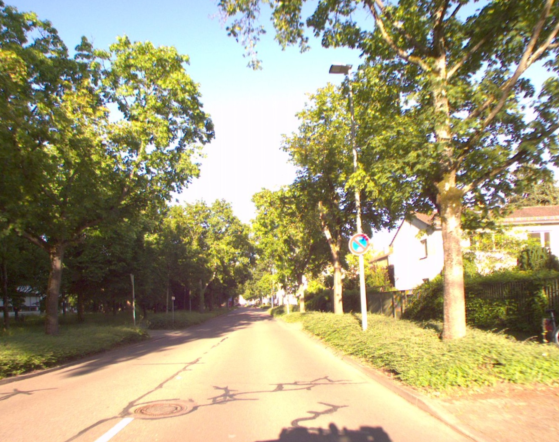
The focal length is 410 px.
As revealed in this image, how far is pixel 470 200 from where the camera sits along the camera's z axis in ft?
32.3

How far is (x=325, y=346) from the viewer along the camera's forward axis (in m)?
13.1

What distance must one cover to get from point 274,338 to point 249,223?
4742cm

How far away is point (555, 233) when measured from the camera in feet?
101

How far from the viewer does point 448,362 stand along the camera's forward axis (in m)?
6.27

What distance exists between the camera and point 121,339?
1523cm

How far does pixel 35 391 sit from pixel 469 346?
824 cm

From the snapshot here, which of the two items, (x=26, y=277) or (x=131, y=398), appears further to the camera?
(x=26, y=277)

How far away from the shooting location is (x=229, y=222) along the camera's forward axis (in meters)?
51.4

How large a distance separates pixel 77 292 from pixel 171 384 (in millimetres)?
32044

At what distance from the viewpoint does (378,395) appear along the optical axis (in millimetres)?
6240

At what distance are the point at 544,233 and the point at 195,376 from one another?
3093 centimetres

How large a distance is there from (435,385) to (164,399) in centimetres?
433

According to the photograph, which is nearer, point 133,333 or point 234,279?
point 133,333

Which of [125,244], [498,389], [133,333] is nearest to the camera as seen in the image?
[498,389]

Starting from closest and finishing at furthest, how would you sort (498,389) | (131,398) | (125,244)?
(498,389)
(131,398)
(125,244)

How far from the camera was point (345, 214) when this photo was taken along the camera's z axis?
1763 cm

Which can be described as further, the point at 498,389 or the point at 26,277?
the point at 26,277

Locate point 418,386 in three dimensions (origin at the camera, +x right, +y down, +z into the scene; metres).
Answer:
(2.21, 2.60, 6.25)

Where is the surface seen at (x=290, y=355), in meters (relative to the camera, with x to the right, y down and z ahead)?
(0.31, 3.77, 11.18)

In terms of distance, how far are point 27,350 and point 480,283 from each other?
1472 cm

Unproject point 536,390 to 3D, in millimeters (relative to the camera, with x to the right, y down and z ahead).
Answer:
(3683, 2410, 5734)

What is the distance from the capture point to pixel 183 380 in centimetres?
773
